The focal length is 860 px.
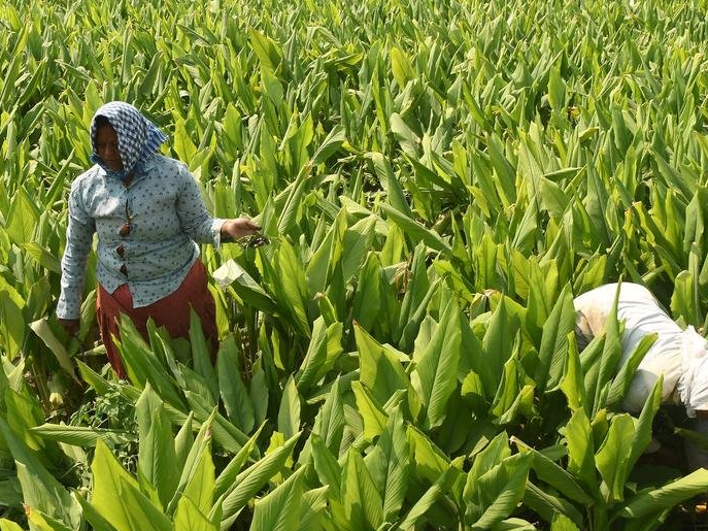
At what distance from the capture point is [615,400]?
216 centimetres

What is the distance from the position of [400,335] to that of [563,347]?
575 millimetres

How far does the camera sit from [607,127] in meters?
4.28

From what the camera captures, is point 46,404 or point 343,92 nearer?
point 46,404

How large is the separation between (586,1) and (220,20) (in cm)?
418

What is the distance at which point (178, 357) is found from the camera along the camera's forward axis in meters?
2.75

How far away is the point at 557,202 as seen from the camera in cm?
325

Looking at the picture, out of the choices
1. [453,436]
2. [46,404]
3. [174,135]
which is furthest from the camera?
[174,135]

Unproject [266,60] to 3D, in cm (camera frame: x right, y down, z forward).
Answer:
(-63, -149, 623)

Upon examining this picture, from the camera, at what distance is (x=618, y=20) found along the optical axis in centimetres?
811

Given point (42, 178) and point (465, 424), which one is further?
point (42, 178)

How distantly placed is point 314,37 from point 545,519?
18.7 feet

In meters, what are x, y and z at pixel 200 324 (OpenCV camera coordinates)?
(-0.47, 0.18, 2.69)

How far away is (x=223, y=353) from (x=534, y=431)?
93 centimetres

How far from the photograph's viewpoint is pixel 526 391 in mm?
2180

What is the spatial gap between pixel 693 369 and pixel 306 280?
1178mm

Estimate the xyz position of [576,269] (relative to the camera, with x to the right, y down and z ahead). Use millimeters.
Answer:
(771, 14, 2952)

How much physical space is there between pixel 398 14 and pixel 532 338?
646 cm

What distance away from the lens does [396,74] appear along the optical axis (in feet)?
18.2

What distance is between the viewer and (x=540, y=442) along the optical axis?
242 centimetres

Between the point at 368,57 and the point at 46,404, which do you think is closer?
the point at 46,404

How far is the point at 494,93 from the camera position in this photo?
5147 millimetres

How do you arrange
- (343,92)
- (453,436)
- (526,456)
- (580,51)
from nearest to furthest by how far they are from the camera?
(526,456) → (453,436) → (343,92) → (580,51)
